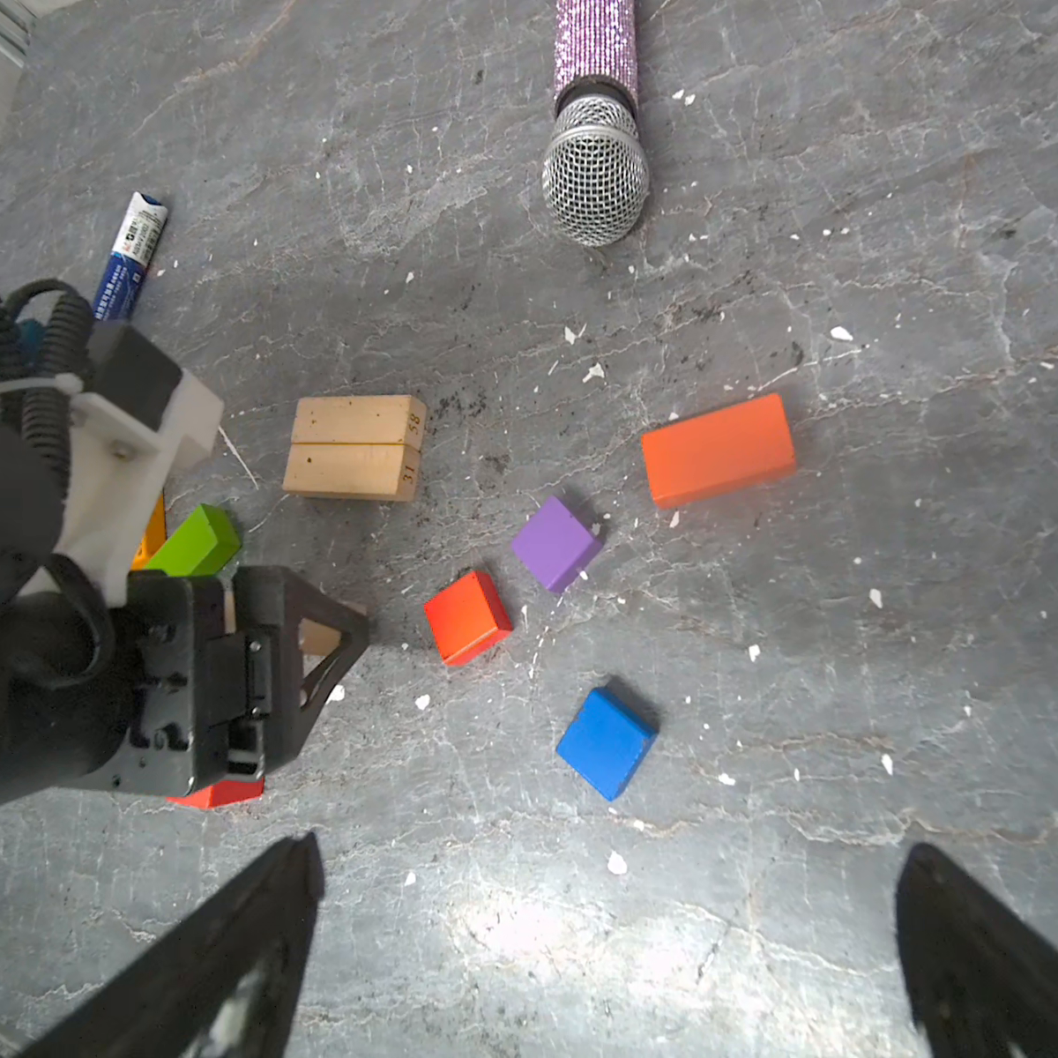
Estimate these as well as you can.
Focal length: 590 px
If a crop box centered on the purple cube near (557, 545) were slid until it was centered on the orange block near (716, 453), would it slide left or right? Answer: Right.
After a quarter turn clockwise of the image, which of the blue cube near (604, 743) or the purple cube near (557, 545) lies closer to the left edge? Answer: The blue cube.
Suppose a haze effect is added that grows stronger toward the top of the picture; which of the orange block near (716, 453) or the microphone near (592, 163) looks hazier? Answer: The microphone.
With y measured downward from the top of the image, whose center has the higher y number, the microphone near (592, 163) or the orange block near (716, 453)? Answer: The orange block.
